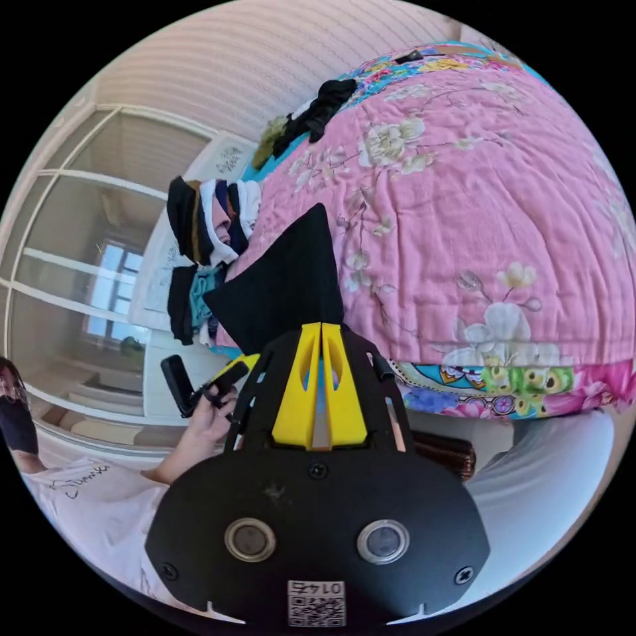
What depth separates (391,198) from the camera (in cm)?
20.4

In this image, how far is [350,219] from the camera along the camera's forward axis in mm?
256

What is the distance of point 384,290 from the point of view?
196mm

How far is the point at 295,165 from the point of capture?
1.477 feet

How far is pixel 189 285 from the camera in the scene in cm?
58.3

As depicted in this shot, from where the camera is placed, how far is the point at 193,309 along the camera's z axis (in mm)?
580

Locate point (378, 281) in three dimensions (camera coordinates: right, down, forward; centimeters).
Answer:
(6.9, -5.0, 20.4)

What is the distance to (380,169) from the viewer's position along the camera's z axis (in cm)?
22.9

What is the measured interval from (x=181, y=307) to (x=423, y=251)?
772mm

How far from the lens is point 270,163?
0.714m

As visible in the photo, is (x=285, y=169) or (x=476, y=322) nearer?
(x=476, y=322)

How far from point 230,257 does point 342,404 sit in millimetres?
635

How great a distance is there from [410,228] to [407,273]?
0.194ft

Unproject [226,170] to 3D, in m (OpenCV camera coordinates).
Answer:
(-0.704, -1.163, 1.011)

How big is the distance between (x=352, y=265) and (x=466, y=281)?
0.141 m

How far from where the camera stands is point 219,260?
571 mm

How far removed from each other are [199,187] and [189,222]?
12.0 centimetres

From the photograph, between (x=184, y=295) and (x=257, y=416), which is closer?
(x=257, y=416)

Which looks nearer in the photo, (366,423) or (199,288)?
(366,423)

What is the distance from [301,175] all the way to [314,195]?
0.490ft

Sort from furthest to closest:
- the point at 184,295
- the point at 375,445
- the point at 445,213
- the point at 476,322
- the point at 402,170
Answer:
1. the point at 184,295
2. the point at 402,170
3. the point at 445,213
4. the point at 476,322
5. the point at 375,445

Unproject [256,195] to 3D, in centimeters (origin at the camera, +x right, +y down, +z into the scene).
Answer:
(-23.8, -49.2, 58.4)

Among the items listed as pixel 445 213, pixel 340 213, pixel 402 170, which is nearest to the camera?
pixel 445 213
